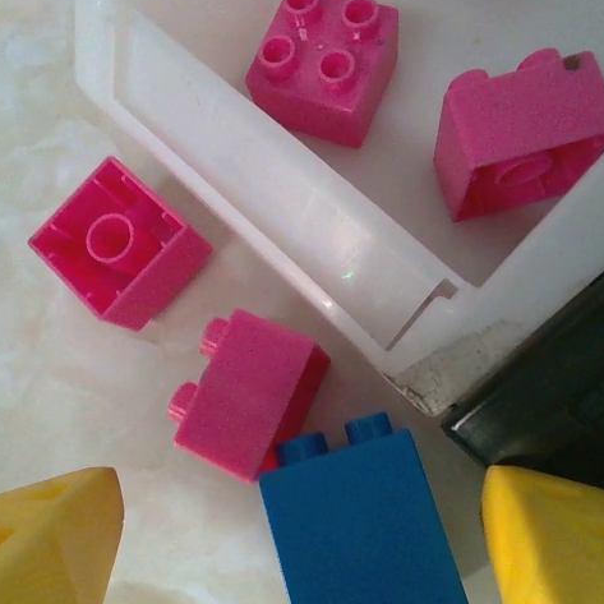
Operator: Always grabbing the leftmost remaining item in view, which of the pink lego located at [249, 393] or the blue lego located at [358, 521] gets picked second?
Robot: the blue lego
Operator: Looking from the camera, where would a wedge on the blue lego located at [358, 521] stop it from drifting sideways into the pink lego located at [249, 393], left or right?
Robot: left
